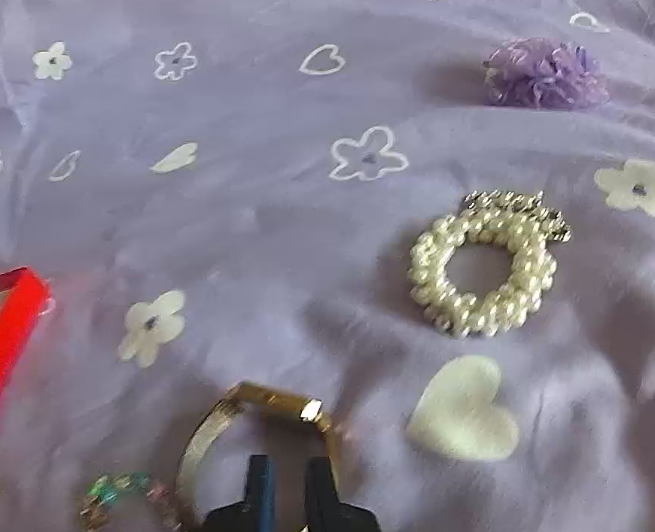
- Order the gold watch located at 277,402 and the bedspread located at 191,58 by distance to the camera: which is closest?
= gold watch
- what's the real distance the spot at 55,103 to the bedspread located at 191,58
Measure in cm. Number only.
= 15.6
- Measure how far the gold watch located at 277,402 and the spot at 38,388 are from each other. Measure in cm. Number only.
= 15.5
